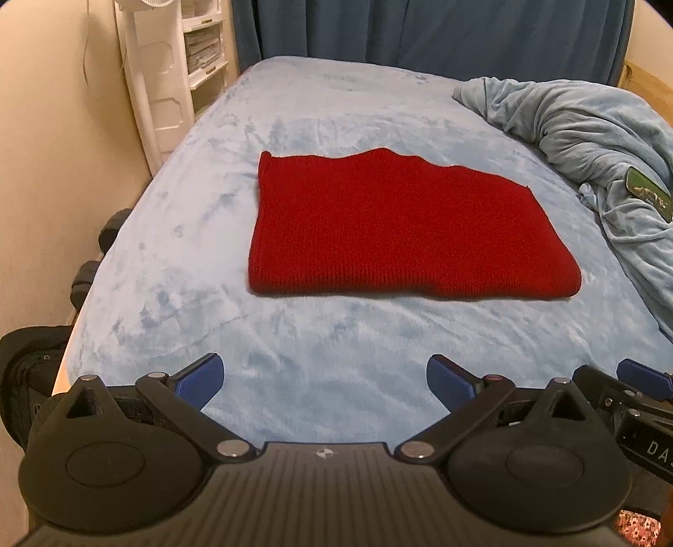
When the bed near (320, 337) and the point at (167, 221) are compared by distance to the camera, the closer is the bed near (320, 337).
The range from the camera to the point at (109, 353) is 28.1cm.
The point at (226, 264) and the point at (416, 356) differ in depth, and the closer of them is the point at (416, 356).
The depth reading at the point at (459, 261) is 39.6cm.
